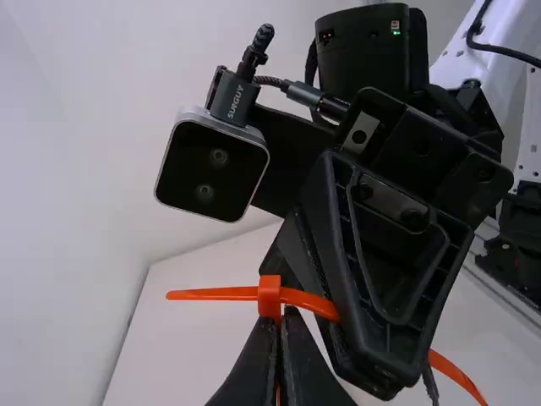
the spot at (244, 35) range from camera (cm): 78.0
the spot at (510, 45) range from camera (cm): 25.5
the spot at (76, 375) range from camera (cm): 54.0
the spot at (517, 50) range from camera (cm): 25.9
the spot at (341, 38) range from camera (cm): 19.3
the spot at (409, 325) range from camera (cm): 8.1
